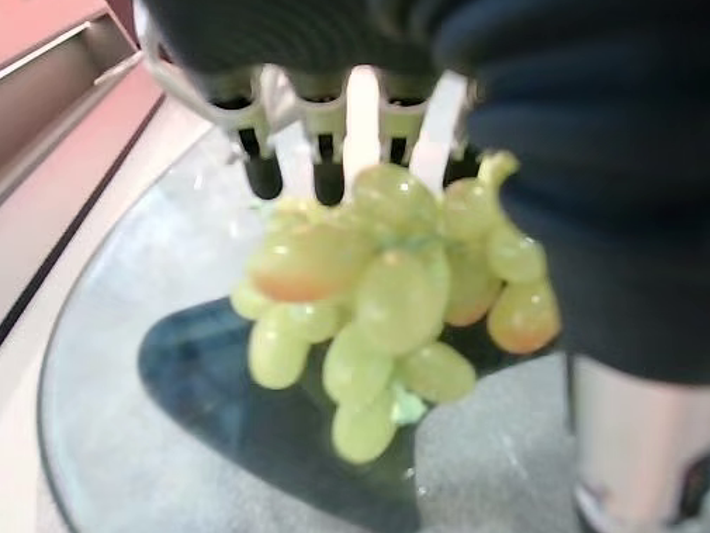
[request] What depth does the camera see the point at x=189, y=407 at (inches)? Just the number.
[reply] 6.7
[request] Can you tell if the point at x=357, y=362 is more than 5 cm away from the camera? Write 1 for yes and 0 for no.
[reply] 1
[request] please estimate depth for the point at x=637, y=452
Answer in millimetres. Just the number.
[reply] 60
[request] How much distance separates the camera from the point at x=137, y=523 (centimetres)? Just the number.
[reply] 12.8
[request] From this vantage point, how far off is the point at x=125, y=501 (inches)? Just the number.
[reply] 5.3
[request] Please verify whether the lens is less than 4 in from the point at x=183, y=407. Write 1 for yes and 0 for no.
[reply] 0
